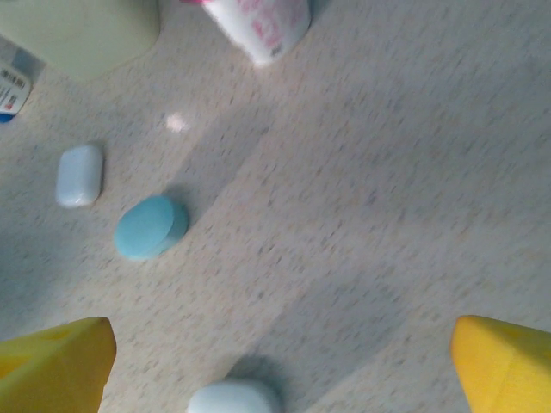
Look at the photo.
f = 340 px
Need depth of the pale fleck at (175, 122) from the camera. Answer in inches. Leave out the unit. 12.1
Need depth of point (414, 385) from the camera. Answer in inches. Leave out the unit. 7.7
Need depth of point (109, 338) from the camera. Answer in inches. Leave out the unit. 3.6
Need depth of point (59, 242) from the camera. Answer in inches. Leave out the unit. 12.7
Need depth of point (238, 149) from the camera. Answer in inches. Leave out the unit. 10.9
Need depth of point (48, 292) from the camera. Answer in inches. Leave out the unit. 12.3
